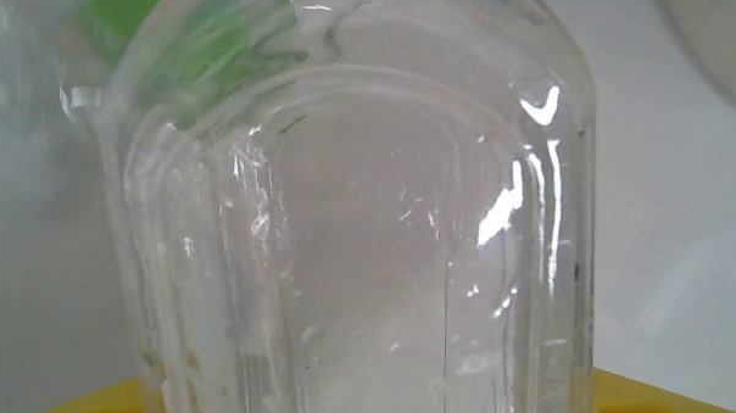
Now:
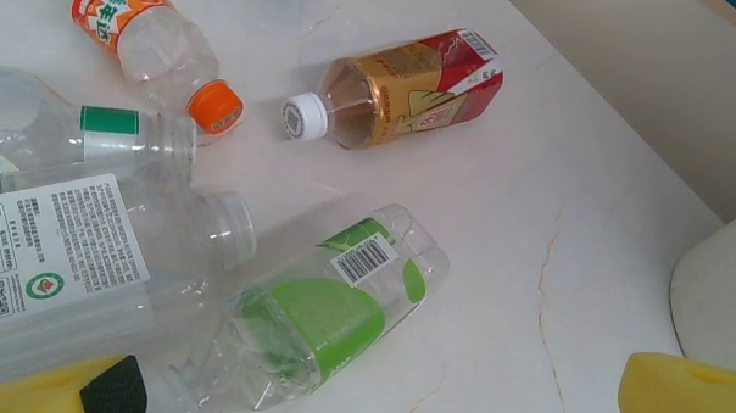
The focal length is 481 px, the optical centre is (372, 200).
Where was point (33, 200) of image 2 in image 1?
out of view
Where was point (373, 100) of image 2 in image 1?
out of view
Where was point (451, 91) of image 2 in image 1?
out of view
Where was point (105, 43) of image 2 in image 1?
out of view
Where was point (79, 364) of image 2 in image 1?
on the gripper
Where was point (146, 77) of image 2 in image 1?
out of view
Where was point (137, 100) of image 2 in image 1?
out of view
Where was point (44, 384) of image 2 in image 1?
on the gripper
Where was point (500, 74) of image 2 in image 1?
out of view
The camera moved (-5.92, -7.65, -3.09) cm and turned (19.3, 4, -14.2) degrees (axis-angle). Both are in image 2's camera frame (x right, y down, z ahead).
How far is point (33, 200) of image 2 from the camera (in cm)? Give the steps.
Same point in image 1: out of view, so can't triangulate
Depth by eye ≈ 20.6 cm
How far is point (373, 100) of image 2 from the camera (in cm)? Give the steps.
Same point in image 1: out of view, so can't triangulate
Depth by eye ≈ 31.5 cm
